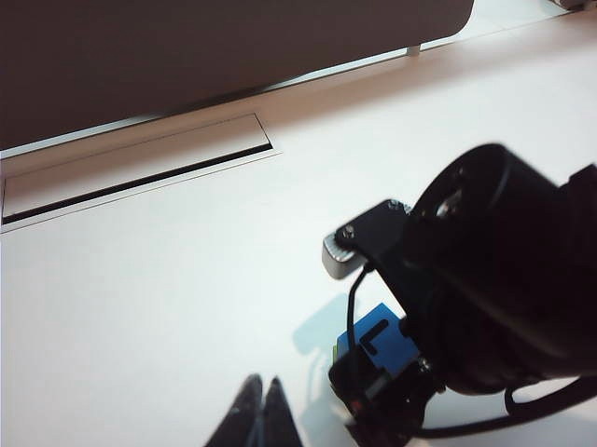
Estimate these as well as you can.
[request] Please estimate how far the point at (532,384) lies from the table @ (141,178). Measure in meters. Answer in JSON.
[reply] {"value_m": 0.541}
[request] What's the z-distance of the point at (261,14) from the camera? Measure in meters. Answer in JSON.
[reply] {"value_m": 0.599}
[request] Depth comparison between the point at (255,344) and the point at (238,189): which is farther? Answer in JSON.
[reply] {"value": "point at (238,189)"}
